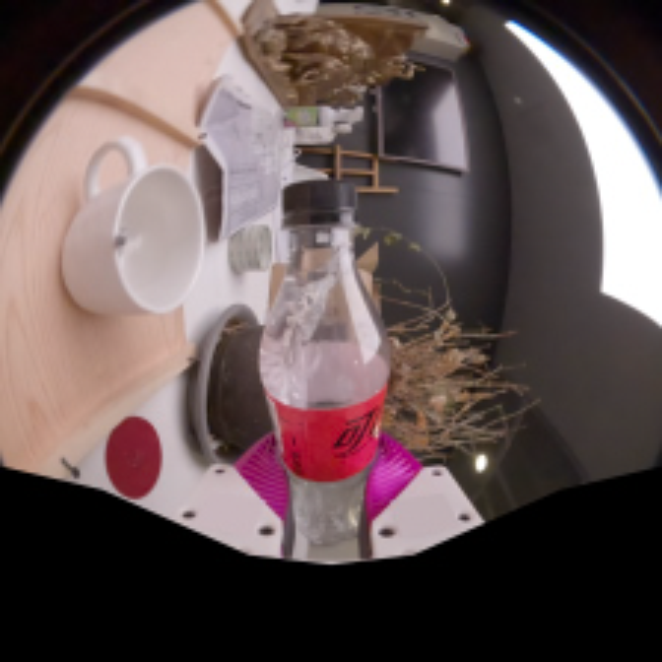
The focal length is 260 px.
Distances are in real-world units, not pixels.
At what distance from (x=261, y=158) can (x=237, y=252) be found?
24.4cm

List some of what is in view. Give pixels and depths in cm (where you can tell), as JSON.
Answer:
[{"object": "light table", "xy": [60, 356]}, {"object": "white cup", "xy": [131, 231], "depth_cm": 13.7}, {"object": "clear bottle", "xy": [323, 370]}, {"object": "round red disc", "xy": [134, 456], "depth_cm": 16.5}, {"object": "holder", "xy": [341, 45]}]

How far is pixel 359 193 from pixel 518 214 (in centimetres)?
172.9

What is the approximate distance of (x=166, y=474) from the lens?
8.41 inches

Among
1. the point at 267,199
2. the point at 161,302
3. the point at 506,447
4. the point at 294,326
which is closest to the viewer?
the point at 294,326

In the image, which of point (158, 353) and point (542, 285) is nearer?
point (158, 353)

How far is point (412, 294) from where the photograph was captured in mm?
2447

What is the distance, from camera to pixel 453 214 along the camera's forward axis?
83.87 inches

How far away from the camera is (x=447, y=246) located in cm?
225.2

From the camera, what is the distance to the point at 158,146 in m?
0.159

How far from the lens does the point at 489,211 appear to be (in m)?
2.087

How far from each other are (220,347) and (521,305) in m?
2.780

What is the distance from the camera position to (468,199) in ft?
6.761

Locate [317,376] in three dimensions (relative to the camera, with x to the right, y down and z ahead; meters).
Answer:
(-0.005, 0.015, 0.083)

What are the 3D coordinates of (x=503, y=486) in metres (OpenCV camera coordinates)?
(1.869, 1.709, 1.913)

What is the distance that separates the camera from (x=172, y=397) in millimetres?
251

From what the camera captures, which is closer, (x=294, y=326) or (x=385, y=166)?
(x=294, y=326)

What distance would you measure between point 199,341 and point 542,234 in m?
2.689
